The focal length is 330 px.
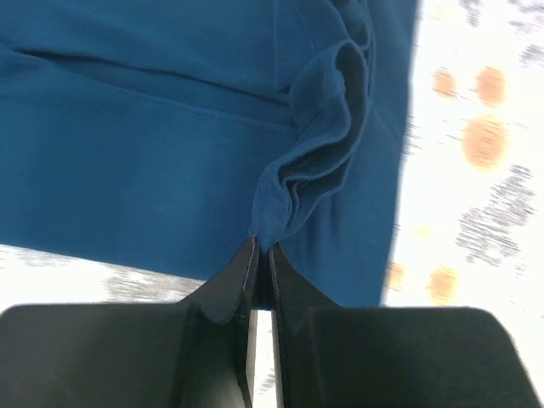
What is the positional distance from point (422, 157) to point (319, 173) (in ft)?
0.395

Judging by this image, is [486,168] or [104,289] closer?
[104,289]

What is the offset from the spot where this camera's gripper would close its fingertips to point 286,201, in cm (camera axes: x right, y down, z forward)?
(1.1, -2.0, -0.4)

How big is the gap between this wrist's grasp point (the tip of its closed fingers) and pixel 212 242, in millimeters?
60

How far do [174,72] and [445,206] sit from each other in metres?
0.202

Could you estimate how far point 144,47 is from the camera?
191 mm

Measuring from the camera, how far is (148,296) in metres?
0.205

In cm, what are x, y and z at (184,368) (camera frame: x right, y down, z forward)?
(-1.0, 1.9, 4.0)

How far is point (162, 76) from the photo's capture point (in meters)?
0.196

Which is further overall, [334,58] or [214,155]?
[214,155]

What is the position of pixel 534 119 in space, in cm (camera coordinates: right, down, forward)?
(19.9, -6.5, 24.4)

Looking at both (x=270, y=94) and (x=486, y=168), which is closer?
(x=270, y=94)

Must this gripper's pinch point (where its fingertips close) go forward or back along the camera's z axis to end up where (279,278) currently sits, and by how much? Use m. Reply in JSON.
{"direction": "back", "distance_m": 0.050}

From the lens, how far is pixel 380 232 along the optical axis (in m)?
0.211

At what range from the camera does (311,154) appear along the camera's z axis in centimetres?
15.1

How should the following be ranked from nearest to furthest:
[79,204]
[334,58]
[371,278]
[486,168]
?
[334,58] < [79,204] < [371,278] < [486,168]

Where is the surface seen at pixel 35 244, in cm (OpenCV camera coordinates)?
(-13.3, 2.1, 19.0)

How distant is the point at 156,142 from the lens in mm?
196

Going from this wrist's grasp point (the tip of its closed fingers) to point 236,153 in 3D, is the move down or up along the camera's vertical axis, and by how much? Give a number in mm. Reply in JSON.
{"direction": "up", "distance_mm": 51}

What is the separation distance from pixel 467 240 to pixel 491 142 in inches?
2.89

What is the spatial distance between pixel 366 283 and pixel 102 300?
164 mm

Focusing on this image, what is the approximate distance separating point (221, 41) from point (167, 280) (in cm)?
15.0

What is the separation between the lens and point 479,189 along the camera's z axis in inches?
9.40

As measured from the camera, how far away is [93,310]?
0.033m

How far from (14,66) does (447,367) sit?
0.231m

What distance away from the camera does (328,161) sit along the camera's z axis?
0.501 ft

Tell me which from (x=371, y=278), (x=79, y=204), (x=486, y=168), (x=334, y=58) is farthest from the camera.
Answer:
(x=486, y=168)
